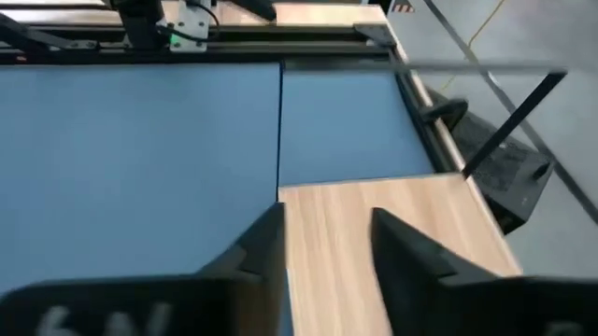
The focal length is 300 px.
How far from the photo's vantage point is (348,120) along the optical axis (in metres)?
0.410

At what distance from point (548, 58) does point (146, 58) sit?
8.542ft

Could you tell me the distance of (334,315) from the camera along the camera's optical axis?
22.9 centimetres

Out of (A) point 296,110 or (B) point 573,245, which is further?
(B) point 573,245

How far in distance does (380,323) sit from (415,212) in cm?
10.6

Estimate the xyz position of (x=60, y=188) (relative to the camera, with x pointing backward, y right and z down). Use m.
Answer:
(-0.319, -0.257, 0.019)

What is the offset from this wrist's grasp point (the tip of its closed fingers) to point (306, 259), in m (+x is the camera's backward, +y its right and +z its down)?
(-0.142, -0.008, 0.055)

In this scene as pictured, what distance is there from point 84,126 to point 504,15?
3.000 metres

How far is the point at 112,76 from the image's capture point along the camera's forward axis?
42.0 centimetres

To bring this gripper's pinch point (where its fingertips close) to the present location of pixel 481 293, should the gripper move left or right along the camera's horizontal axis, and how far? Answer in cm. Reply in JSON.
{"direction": "right", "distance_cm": 1.9}

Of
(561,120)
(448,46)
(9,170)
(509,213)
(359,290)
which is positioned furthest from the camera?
(448,46)

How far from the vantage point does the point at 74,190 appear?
318 millimetres

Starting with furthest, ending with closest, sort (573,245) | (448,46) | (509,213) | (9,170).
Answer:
1. (448,46)
2. (573,245)
3. (509,213)
4. (9,170)

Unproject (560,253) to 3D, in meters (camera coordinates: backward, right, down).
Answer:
(-1.217, 1.044, 0.338)

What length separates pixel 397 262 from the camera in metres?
0.080

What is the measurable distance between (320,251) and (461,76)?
1992 mm

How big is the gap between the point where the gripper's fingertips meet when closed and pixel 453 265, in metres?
0.049

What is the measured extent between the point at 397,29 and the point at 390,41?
191.4 centimetres

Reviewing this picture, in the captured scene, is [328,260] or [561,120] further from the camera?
[561,120]

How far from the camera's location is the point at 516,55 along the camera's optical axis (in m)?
2.067

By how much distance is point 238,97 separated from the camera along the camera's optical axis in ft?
1.370

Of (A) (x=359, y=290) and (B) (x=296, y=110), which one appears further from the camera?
(B) (x=296, y=110)

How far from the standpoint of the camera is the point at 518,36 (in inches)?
87.11

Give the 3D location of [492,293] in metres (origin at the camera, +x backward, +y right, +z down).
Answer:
(-0.048, 0.030, 0.020)

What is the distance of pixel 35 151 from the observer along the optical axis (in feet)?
1.121

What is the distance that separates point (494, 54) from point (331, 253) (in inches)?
93.54

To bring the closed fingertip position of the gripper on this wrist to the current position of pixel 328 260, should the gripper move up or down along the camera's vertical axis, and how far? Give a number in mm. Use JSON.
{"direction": "down", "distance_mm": 57}
